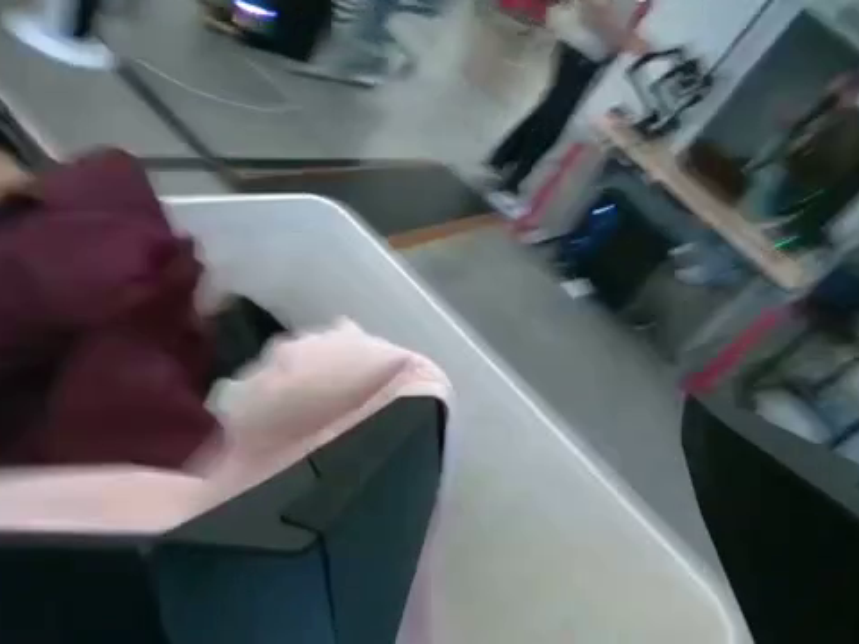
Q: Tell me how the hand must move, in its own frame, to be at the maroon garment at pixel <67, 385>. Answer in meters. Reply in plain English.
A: In the end effector's own frame, reaching the maroon garment at pixel <67, 385> takes a move of 0.194 meters left, 0.054 meters down and 0.123 meters forward.
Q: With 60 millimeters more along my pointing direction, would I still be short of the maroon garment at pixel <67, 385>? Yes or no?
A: yes
